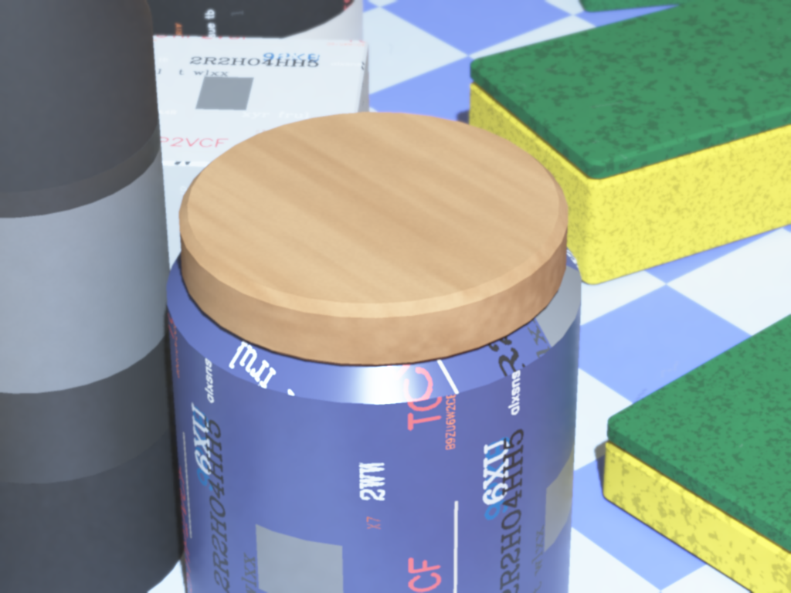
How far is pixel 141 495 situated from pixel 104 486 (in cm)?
1.2

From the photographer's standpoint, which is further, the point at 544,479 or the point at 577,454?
the point at 577,454

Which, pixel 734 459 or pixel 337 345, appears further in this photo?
pixel 734 459

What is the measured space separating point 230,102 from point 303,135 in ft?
0.29

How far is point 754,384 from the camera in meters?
0.58

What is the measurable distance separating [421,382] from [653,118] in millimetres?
213

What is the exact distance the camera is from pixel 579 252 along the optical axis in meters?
0.66

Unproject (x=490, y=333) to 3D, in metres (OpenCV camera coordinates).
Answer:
(0.019, 0.007, 0.469)

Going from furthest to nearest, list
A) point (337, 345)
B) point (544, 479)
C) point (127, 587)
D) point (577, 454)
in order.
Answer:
point (577, 454)
point (127, 587)
point (544, 479)
point (337, 345)

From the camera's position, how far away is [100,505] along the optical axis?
1.741 ft

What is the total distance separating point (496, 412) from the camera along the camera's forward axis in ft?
1.56

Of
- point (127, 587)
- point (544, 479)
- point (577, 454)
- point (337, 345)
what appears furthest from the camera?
point (577, 454)

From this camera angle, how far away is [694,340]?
63.9 centimetres

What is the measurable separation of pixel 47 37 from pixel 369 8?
0.35 m

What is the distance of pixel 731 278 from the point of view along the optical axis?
2.181 ft

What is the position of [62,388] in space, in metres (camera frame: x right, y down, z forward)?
(-0.072, 0.020, 0.510)

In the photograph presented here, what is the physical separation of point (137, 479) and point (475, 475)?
92mm

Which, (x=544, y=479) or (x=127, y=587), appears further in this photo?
(x=127, y=587)

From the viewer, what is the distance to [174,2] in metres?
0.69

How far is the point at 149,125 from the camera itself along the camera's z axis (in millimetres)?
499

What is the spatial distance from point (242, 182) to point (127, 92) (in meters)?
0.03

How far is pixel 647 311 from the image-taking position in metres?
0.65

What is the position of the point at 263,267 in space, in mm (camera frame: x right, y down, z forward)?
(-26, -6, 470)
